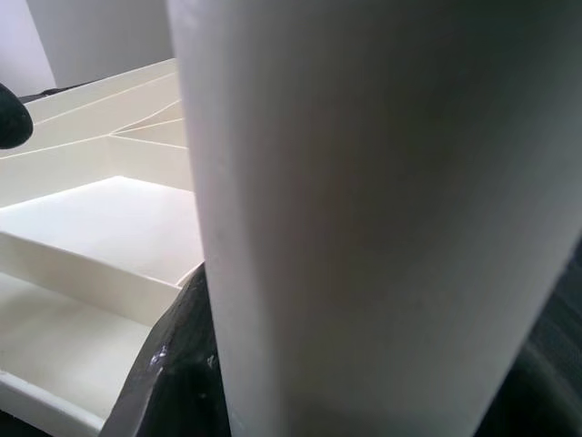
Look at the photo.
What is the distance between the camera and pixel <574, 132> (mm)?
42
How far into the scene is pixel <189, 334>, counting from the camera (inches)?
2.4
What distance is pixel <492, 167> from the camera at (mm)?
42
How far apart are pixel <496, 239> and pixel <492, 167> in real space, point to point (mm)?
10
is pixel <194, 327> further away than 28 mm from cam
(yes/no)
yes
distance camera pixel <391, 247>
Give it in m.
0.047
